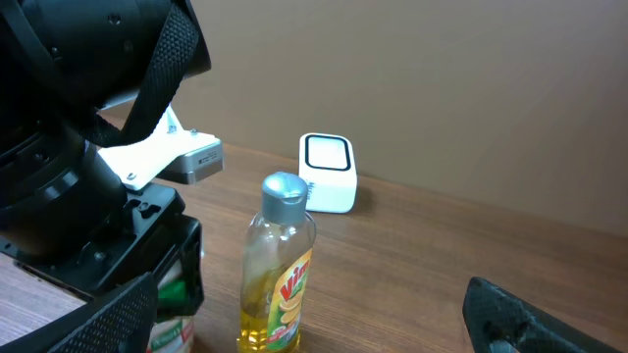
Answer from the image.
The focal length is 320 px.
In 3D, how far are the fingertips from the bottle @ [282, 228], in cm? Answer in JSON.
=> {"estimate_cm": 11.6}
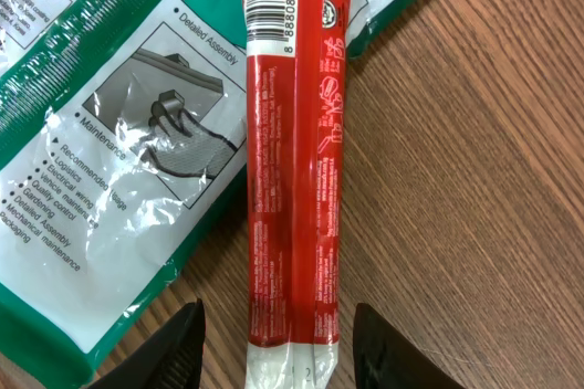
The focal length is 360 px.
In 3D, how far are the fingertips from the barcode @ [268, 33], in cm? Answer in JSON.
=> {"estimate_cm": 7.6}
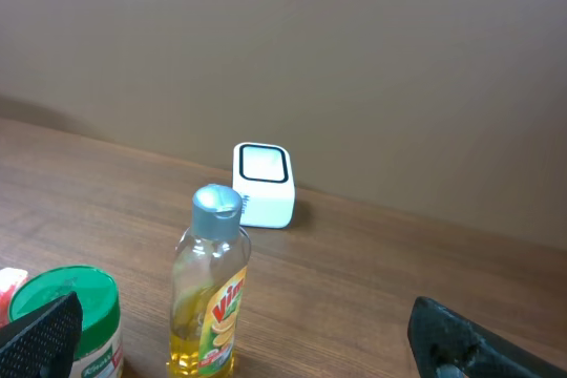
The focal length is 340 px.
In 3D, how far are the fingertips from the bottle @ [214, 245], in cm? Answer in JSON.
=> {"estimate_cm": 11.6}
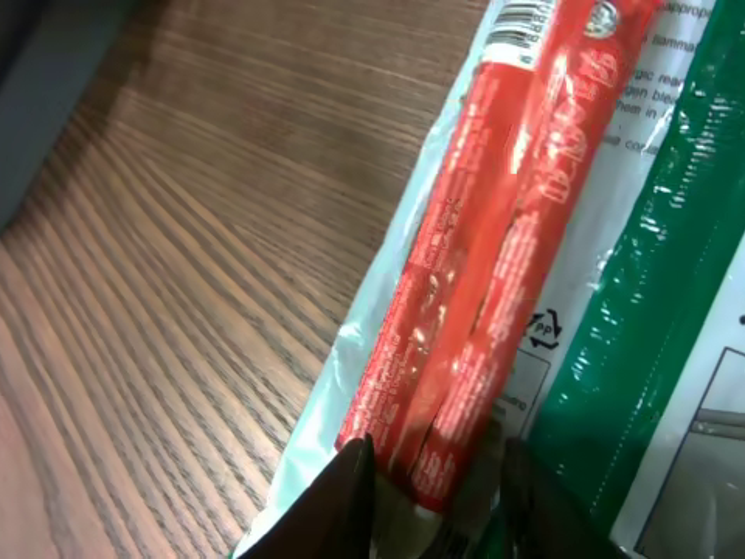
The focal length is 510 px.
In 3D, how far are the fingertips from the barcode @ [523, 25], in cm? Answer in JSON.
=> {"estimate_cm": 8.6}
